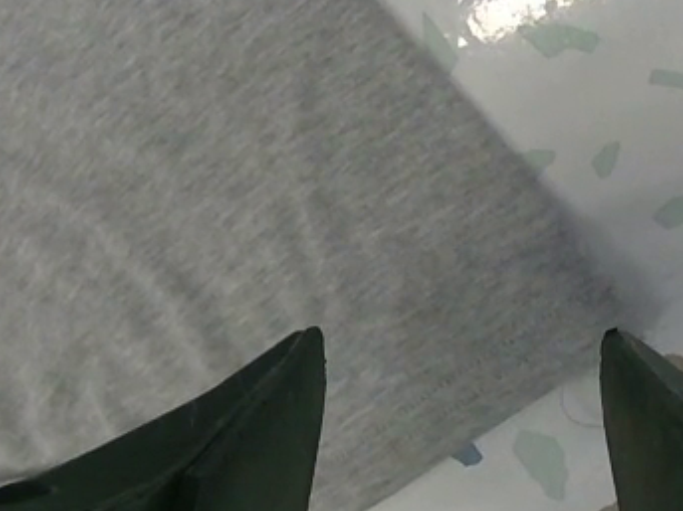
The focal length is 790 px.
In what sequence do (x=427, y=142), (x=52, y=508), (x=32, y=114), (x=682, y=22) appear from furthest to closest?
(x=32, y=114)
(x=427, y=142)
(x=682, y=22)
(x=52, y=508)

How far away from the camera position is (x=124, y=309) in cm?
24.2

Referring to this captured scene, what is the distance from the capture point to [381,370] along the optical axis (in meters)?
0.21

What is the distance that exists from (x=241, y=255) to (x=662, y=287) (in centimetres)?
11.2

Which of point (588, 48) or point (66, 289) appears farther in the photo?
point (66, 289)

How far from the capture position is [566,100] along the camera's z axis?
7.05 inches

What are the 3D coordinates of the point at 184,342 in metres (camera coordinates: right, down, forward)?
(-0.045, 0.025, 0.237)

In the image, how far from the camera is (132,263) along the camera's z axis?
0.24 meters

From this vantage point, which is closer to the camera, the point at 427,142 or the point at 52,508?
the point at 52,508

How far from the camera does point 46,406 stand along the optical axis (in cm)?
26.3

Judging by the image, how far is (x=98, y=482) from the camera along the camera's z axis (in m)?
0.08

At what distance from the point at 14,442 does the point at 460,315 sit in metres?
0.16

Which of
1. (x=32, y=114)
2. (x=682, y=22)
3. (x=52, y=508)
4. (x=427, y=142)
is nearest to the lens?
(x=52, y=508)

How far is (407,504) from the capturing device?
22.2cm

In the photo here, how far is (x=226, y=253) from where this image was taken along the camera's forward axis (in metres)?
0.22

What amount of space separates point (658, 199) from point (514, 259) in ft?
0.12

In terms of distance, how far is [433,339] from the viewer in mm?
206

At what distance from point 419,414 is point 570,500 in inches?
1.84

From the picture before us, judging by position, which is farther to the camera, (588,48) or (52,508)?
(588,48)

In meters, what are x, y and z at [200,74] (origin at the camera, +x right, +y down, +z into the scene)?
(-0.036, -0.048, 0.214)

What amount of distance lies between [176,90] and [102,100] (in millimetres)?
23

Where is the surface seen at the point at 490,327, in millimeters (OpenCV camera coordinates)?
(39, 19, 199)

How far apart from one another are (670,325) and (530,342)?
3.5 centimetres
